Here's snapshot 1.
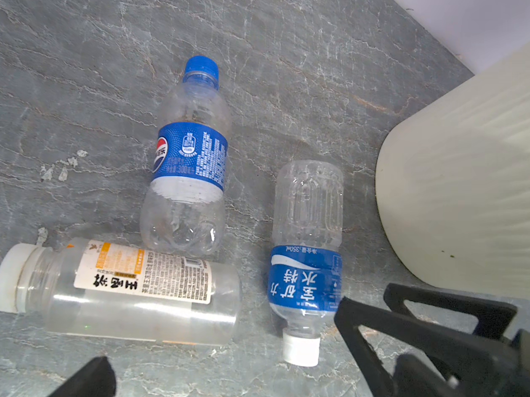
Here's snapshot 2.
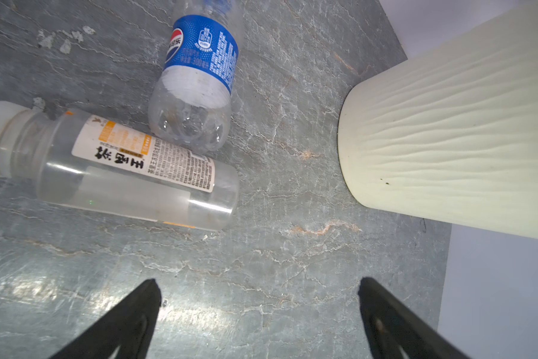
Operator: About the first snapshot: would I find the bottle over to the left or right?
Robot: left
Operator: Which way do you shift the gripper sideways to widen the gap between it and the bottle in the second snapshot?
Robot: right
